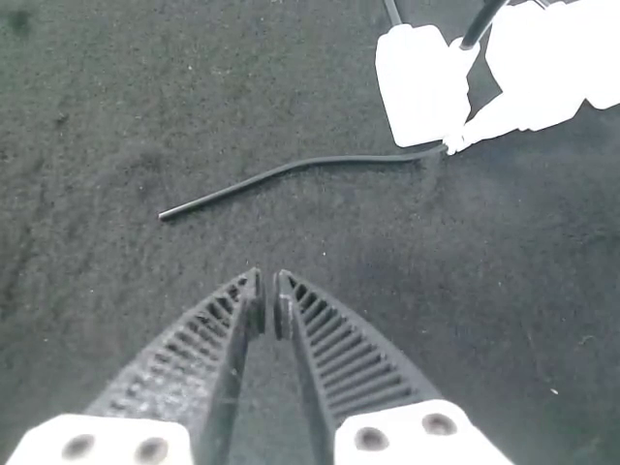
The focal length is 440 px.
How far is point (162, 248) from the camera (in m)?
0.18
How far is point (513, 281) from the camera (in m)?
0.17
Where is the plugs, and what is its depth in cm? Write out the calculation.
Pixel: (421, 81)
Edge pixels: (413, 145), (431, 25)
Apparent size = √((431 − 413)² + (145 − 25)²) = 121 px
Physical size ≈ 5.1 cm
Distance = focal length × physical size / apparent size = 440 × 5.1 / 121 = 18.5 cm
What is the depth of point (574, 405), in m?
0.15
